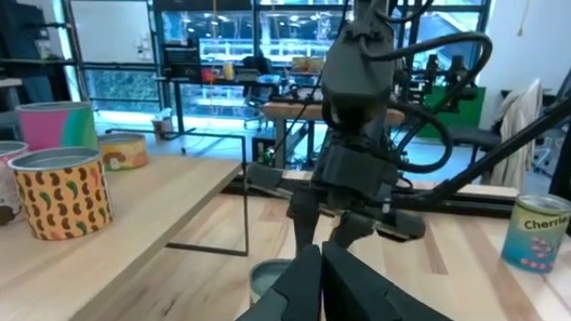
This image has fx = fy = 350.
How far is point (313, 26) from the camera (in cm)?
379.6
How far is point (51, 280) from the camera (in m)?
0.216
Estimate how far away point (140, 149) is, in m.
0.433
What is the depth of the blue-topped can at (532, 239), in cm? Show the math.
Physical size ≈ 10.9 cm
Edge pixels: (523, 269), (547, 195)
Size in pixels = √((547 - 523)² + (269 - 195)²) = 78 px
Distance = focal length · physical size / size in pixels = 350 · 10.9 / 78 = 48.9 cm
